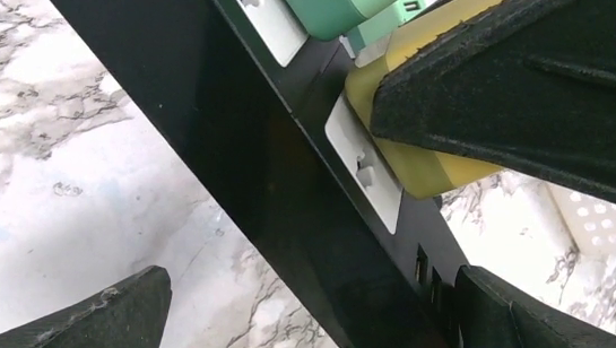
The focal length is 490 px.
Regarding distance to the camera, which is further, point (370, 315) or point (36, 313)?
point (36, 313)

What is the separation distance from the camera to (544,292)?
0.398 metres

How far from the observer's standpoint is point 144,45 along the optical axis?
0.326ft

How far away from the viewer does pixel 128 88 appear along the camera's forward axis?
0.344 feet

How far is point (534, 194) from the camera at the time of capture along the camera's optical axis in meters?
0.420

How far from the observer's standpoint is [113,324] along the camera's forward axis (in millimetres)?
110

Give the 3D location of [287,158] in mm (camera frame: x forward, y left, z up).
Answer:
(106, 4, 3)

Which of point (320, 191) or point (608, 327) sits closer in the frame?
point (320, 191)

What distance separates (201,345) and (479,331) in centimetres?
17.0

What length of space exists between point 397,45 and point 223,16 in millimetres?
43

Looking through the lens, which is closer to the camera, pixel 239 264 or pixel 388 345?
pixel 388 345

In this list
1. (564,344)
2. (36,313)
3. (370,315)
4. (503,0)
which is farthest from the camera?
(36,313)

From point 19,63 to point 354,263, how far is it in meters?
0.207

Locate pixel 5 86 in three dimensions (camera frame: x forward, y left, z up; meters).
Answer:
(0.238, 0.140, 0.040)

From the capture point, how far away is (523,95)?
0.100m

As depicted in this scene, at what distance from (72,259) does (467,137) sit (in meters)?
0.198

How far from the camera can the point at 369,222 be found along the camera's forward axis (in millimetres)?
113

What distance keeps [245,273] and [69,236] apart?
90 mm

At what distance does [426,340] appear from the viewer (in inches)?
5.11

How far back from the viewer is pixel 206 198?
272mm

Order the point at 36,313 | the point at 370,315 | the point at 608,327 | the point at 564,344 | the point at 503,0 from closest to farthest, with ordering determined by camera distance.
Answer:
the point at 564,344
the point at 503,0
the point at 370,315
the point at 36,313
the point at 608,327

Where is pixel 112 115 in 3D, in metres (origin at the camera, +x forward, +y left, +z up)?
(0.259, 0.099, 0.029)

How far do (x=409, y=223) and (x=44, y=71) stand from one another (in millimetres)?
203
